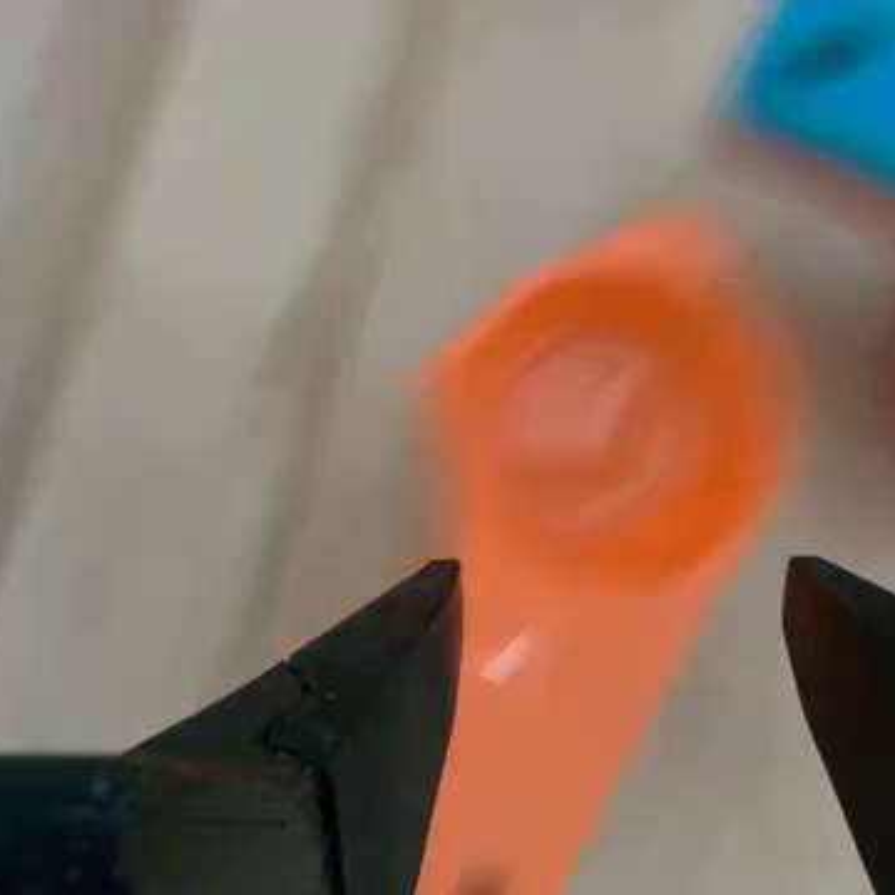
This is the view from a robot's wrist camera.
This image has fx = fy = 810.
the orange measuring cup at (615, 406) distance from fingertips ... 5.9 centimetres.
